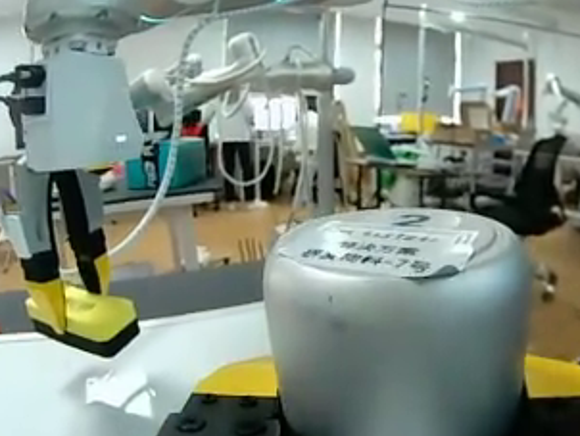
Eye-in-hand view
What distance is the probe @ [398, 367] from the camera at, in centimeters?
Approximately 6.3 cm.
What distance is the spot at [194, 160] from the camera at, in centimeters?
Approximately 151.7 cm.
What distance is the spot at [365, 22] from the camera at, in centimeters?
Approximately 467.4 cm.
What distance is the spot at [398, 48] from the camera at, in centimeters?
Approximately 458.3 cm.
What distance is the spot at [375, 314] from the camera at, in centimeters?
Approximately 6.3 cm.
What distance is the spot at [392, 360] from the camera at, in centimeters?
Approximately 6.3 cm.
